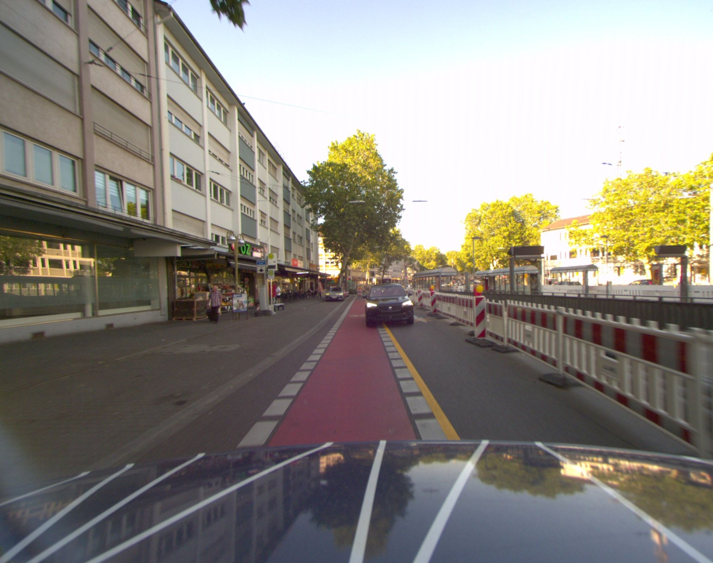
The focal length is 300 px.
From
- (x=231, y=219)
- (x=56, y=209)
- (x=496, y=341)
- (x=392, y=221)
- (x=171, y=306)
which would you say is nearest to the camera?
(x=496, y=341)

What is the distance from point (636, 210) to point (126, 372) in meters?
50.5

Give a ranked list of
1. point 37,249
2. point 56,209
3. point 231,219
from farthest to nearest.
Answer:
point 231,219, point 37,249, point 56,209

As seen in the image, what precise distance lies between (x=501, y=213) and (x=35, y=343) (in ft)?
242

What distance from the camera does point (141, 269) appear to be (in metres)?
15.2

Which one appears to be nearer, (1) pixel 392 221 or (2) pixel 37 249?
(2) pixel 37 249

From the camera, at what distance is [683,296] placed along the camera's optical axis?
1515 centimetres

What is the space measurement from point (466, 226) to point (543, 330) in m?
73.6

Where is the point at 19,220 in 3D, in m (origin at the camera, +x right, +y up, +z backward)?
(-8.89, 1.59, -9.00)

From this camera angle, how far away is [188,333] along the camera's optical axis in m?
11.6

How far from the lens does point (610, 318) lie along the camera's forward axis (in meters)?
8.77

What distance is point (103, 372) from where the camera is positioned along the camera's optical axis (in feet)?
21.8

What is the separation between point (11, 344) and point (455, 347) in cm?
1192

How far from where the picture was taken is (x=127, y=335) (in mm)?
11367

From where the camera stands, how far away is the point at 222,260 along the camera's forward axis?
53.6 ft

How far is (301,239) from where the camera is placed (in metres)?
43.9

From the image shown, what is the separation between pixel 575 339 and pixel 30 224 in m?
13.6

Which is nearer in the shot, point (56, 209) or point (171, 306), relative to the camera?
point (56, 209)

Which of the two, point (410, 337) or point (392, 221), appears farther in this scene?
point (392, 221)

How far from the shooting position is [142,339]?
10260mm

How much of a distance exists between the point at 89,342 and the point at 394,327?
9676 millimetres

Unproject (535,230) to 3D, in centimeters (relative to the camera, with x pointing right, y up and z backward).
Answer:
(4230, 1190, -6763)

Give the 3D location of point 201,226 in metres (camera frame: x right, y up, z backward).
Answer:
(-8.90, 3.21, -18.75)
